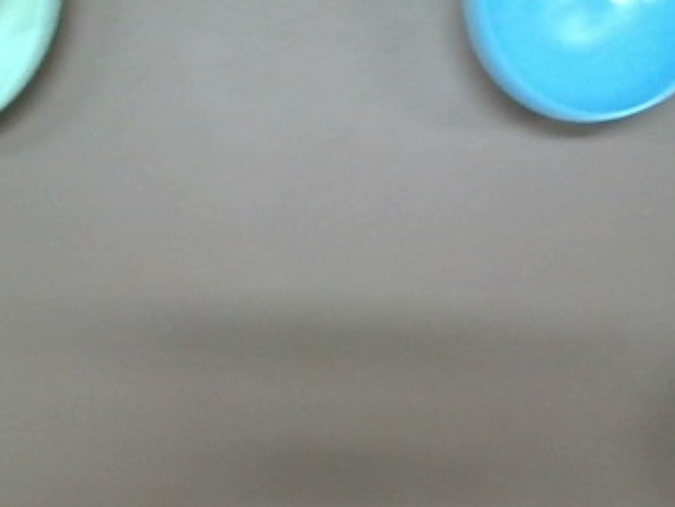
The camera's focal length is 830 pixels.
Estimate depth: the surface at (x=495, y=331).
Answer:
About 20.1in from the camera.
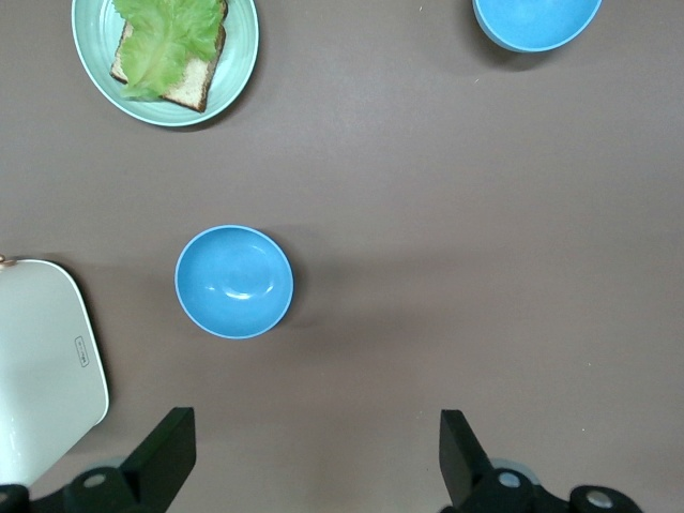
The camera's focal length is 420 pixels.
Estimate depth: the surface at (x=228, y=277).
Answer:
About 20.0in from the camera.
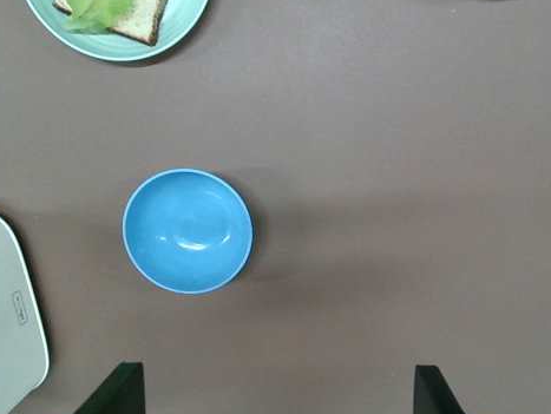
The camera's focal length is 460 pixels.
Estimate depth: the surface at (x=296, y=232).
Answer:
About 20.8in from the camera.
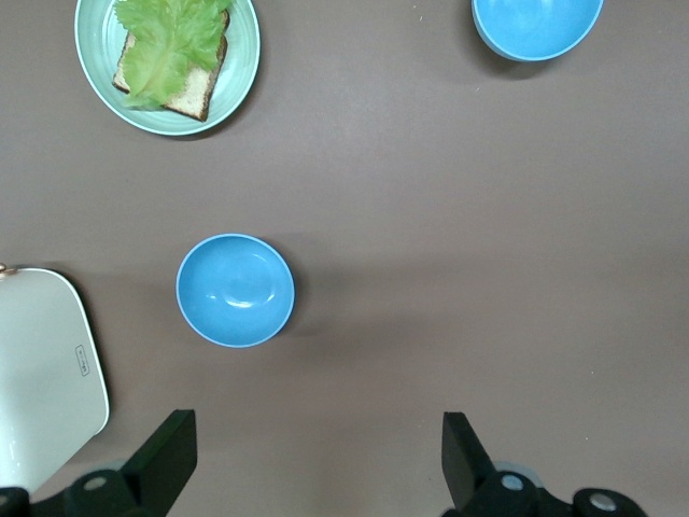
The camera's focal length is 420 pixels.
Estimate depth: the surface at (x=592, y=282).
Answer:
About 20.8in from the camera.
